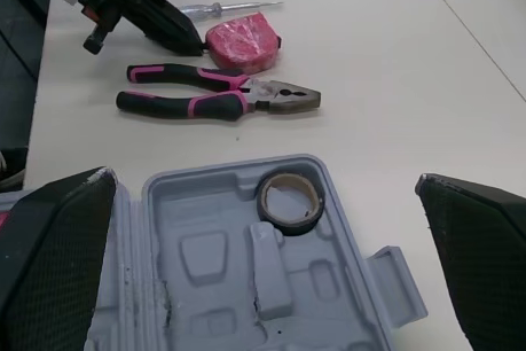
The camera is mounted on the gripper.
Q1. which is nearer, the dark tape roll or the pliers
A1. The dark tape roll

Q2. For my lab report, what is the width of the dark tape roll? (Unit: metres) Roughly is fine.
A2. Approximately 0.04 metres

Q3. Measure how far the pliers at pixel (241,95) and the dark tape roll at pixel (289,179) are from each other. (Unit: metres) Roughly is fine.
A3. Approximately 0.08 metres

